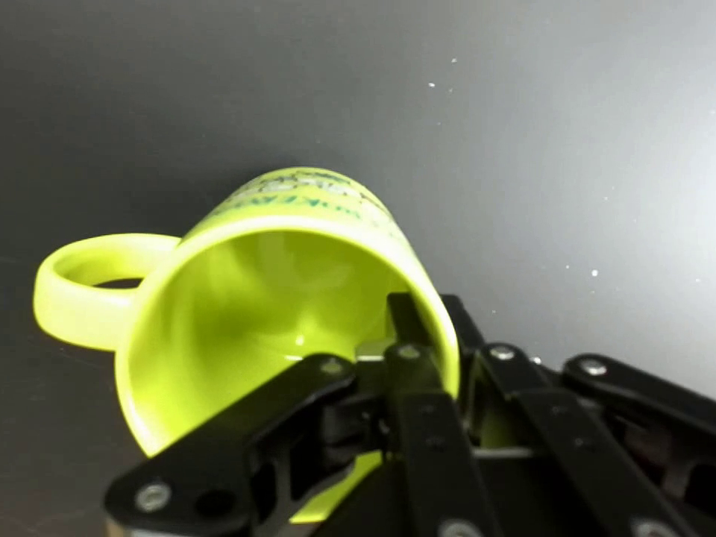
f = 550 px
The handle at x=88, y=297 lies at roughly 15cm from the camera.
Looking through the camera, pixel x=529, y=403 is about 10cm away.
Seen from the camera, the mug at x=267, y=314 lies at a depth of 22cm.
